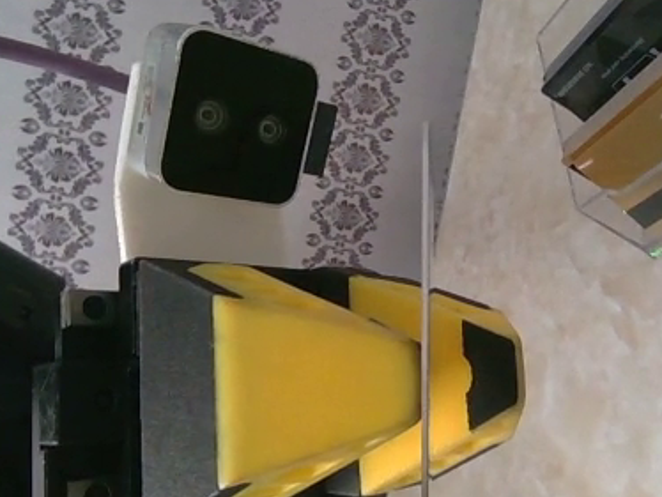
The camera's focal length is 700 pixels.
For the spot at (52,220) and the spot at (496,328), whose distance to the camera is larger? The spot at (52,220).
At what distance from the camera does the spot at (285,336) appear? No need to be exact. 12 centimeters.
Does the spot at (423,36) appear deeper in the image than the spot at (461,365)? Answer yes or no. Yes.
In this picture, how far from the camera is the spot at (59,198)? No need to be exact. 67 centimeters.
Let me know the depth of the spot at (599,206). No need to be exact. 32 centimeters.
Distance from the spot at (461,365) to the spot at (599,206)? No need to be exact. 21 centimeters.
